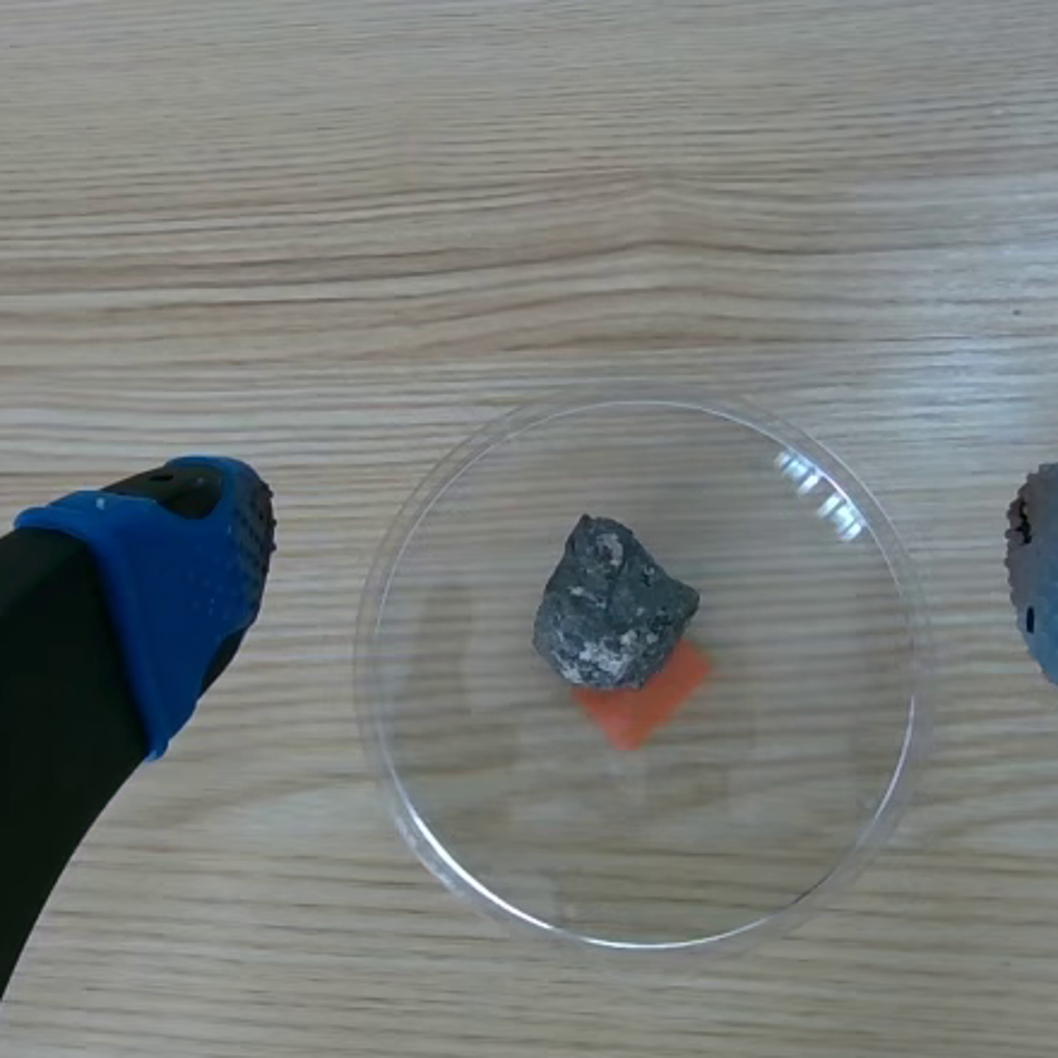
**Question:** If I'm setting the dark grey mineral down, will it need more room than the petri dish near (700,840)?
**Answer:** no

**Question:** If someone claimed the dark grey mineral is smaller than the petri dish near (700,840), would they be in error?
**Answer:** no

